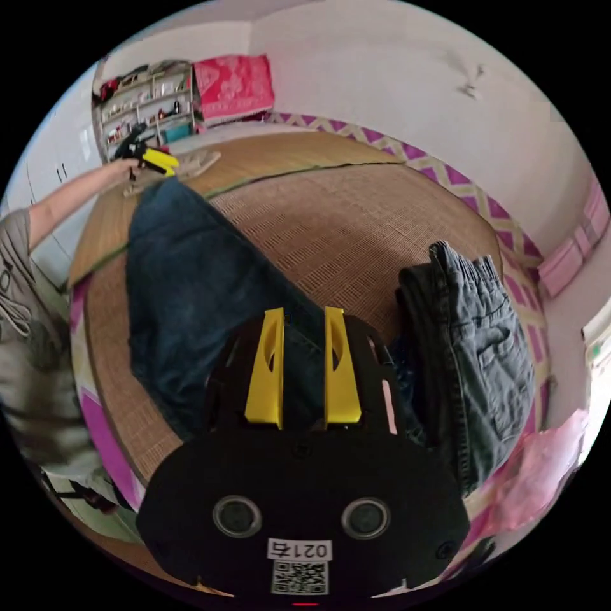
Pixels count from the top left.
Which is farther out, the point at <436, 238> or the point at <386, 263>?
the point at <436, 238>

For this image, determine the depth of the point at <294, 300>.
0.319 meters

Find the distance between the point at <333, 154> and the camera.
0.901 meters

